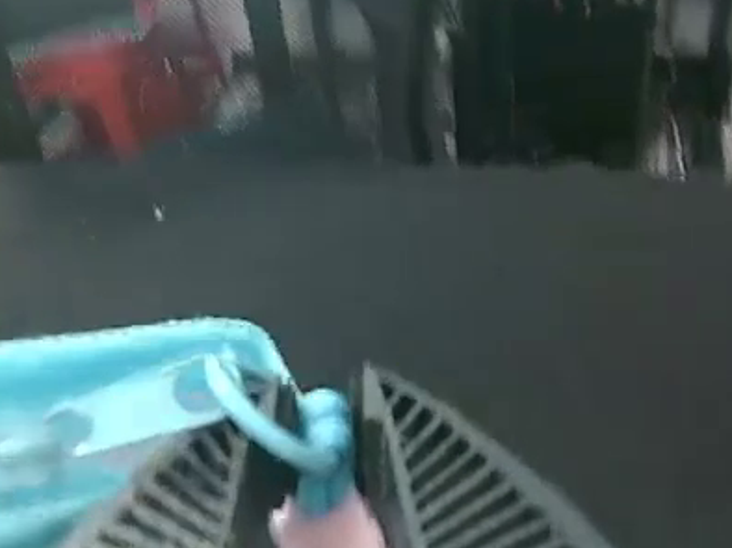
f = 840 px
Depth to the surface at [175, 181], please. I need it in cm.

Depth: 46.7 cm.

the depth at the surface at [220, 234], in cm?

42.1 cm.

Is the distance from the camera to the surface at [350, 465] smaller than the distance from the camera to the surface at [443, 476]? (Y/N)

N

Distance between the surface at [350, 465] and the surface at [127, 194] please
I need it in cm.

Looks like 35.9 cm.

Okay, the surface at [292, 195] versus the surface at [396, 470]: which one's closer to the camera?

The surface at [396, 470] is in front.

